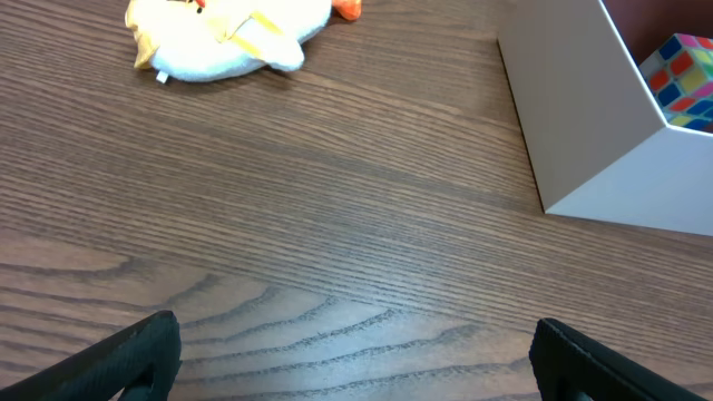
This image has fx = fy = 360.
In a selfie-style mirrored version of this photo, is the colour cube at [676, 68] on the right side?
No.
Would the colour cube at [676, 68] survive a crop that discards the right half of the image?
No.
If you cut the picture in two and binned the half without the white duck toy at [206, 39], which half, right or left, did you bin?
Right.
If the two vertical halves of the frame changed places, would the white duck toy at [206, 39] be found to the right of the centre line?
Yes.
